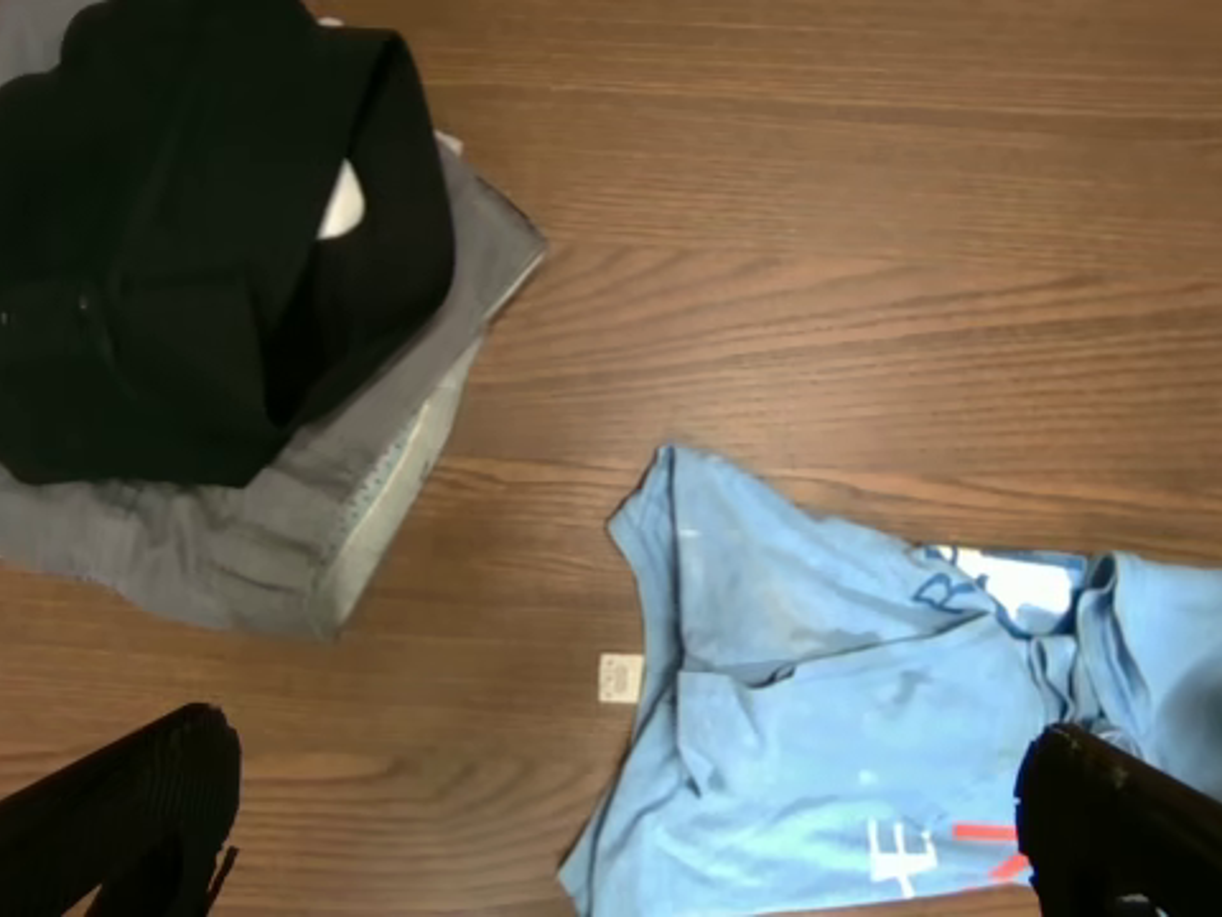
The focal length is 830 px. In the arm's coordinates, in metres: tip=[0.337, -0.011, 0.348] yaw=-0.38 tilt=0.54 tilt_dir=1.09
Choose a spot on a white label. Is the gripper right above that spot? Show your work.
White label: at (617, 663)
Going straight down, the gripper lands at: (592, 574)
Gap right in the picture ~ 0.014 m
Gap up in the picture ~ -0.047 m
Picture right, in the arm's axes = (cos(yaw), sin(yaw)) = (cos(-0.38), sin(-0.38)) = (0.929, -0.371)
Picture up, in the arm's axes = (-sin(yaw), cos(yaw)) = (0.371, 0.929)
Move = gap right * picture right + gap up * picture up = 0.014 * (0.929, -0.371) + (-0.047) * (0.371, 0.929) = (-0.004, -0.049) m
Goal = tip + move = (0.337, -0.011) + (-0.004, -0.049) = (0.333, -0.060) m
Length of the move = sqrt((-0.004)**2 + (-0.049)**2) = 0.049 m
Lined up (within 0.02 m)? 0.049 >= 0.02, so no
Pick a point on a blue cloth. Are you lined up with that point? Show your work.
Blue cloth: at (854, 689)
Going straight down, the gripper lands at: (592, 574)
Gap right in the picture ~ 0.134 m
Gap up in the picture ~ -0.055 m
Picture right, in the arm's axes = (cos(yaw), sin(yaw)) = (cos(-0.38), sin(-0.38)) = (0.929, -0.371)
Picture up, in the arm's axes = (-sin(yaw), cos(yaw)) = (0.371, 0.929)
Move = gap right * picture right + gap up * picture up = 0.134 * (0.929, -0.371) + (-0.055) * (0.371, 0.929) = (0.104, -0.101) m
Goal = tip + move = (0.337, -0.011) + (0.104, -0.101) = (0.441, -0.112) m
Length of the move = sqrt(0.104**2 + (-0.101)**2) = 0.145 m
Lined up (within 0.02 m)? 0.145 >= 0.02, so no
